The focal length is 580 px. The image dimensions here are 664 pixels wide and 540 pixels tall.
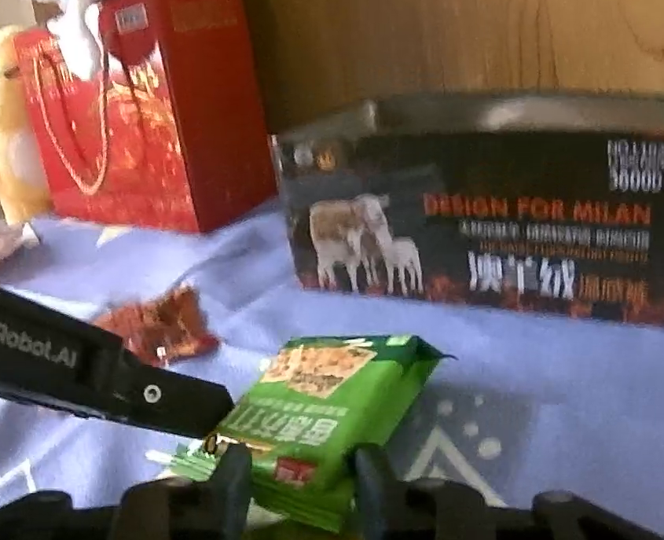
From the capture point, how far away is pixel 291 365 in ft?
0.573

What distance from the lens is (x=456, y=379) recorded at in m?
0.213

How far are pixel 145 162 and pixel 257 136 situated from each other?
0.315 ft

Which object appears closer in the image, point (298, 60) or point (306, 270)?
point (306, 270)

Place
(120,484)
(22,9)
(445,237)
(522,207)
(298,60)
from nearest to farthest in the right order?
(120,484) → (522,207) → (445,237) → (298,60) → (22,9)

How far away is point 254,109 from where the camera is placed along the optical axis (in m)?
0.470

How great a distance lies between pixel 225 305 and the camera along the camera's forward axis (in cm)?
30.6

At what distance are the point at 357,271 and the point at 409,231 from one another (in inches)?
1.49

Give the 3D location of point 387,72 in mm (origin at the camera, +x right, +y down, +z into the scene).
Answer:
(45, -156, 446)

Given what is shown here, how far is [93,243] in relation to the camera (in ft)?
1.455

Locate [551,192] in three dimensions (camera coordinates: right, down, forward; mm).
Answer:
(90, -32, 228)

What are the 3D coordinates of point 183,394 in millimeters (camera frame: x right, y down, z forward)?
(-37, 31, 141)

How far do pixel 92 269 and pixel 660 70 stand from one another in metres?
0.424

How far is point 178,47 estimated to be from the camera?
1.290ft

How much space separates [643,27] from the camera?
0.333m

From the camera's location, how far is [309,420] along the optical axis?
5.89 inches

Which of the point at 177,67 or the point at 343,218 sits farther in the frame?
the point at 177,67

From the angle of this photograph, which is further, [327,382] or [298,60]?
[298,60]

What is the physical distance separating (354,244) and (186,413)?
161 mm

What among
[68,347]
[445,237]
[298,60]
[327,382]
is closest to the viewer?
[68,347]

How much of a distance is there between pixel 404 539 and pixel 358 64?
1.383 feet

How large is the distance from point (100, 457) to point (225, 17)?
13.86 inches

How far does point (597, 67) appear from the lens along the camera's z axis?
0.363 metres
